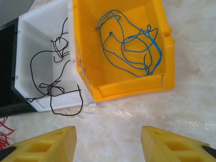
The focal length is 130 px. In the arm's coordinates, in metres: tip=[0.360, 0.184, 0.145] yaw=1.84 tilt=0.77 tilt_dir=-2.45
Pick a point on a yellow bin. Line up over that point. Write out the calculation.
Yellow bin: pixel (135, 86)
Spot straight below the gripper: (138, 122)
Gap right in the picture: about 0.004 m
Gap up in the picture: about 0.052 m
Picture right, in the arm's axes = (cos(yaw), sin(yaw)) = (cos(1.84), sin(1.84)) = (-0.266, 0.964)
Picture up, in the arm's axes = (-sin(yaw), cos(yaw)) = (-0.964, -0.266)
Move = gap right * picture right + gap up * picture up = 0.004 * (-0.266, 0.964) + 0.052 * (-0.964, -0.266) = (-0.051, -0.010) m
Target = tip + move = (0.360, 0.184) + (-0.051, -0.010) = (0.309, 0.174) m
Distance to move = sqrt((-0.051)^2 + (-0.010)^2) = 0.052 m
Lined up before moving (within 0.02 m)? 0.052 >= 0.02, so no
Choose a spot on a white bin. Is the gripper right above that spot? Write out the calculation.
White bin: pixel (40, 34)
Spot straight below the gripper: (138, 122)
Gap right in the picture: about -0.187 m
Gap up in the picture: about 0.178 m
Picture right, in the arm's axes = (cos(yaw), sin(yaw)) = (cos(1.84), sin(1.84)) = (-0.266, 0.964)
Picture up, in the arm's axes = (-sin(yaw), cos(yaw)) = (-0.964, -0.266)
Move = gap right * picture right + gap up * picture up = -0.187 * (-0.266, 0.964) + 0.178 * (-0.964, -0.266) = (-0.122, -0.228) m
Target = tip + move = (0.360, 0.184) + (-0.122, -0.228) = (0.238, -0.044) m
Distance to move = sqrt((-0.122)^2 + (-0.228)^2) = 0.259 m
Lined up (within 0.02 m)? 0.259 >= 0.02, so no
